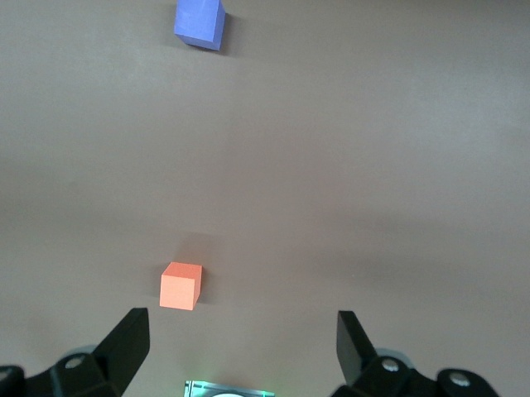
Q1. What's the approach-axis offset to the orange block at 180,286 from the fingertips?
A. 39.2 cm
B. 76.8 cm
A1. A. 39.2 cm

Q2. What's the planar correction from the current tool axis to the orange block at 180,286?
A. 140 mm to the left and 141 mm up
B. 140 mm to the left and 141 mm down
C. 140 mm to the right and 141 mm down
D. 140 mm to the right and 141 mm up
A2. B. 140 mm to the left and 141 mm down

